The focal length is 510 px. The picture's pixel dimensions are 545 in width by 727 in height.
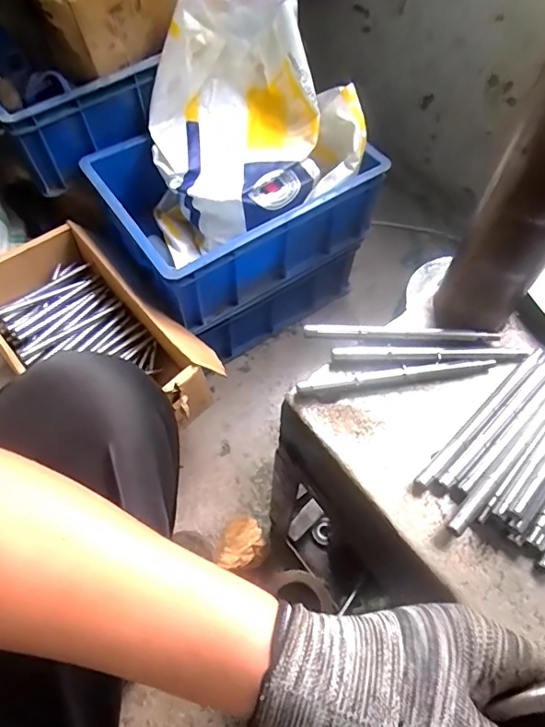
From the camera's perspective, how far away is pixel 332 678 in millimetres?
226

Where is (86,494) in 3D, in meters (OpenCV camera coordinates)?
(-0.107, 0.075, 0.292)

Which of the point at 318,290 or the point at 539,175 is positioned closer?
the point at 539,175

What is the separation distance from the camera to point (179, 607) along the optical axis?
25.1 cm

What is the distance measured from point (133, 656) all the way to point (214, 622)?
44mm

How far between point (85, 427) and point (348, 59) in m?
1.081

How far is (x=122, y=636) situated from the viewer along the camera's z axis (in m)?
0.247

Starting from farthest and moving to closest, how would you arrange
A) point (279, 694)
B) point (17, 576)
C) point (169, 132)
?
point (169, 132), point (17, 576), point (279, 694)

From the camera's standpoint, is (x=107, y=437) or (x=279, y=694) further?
(x=107, y=437)

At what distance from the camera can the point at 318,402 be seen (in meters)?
0.412

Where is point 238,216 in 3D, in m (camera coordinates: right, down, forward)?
(-0.052, -0.226, 0.791)

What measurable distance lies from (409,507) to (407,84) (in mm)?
998

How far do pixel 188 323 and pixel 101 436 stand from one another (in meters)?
0.449

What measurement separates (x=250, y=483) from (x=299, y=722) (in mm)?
601

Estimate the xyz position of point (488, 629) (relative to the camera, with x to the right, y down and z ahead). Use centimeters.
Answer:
(10.5, 13.0, 24.9)

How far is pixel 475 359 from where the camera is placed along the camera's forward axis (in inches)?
16.69

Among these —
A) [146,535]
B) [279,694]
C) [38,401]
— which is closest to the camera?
[279,694]

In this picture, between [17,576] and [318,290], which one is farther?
[318,290]

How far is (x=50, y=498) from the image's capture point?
0.279 m

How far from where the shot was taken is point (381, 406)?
1.348ft

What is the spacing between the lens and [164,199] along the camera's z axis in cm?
88.4

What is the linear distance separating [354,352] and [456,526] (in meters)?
0.152

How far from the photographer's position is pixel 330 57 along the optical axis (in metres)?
1.110
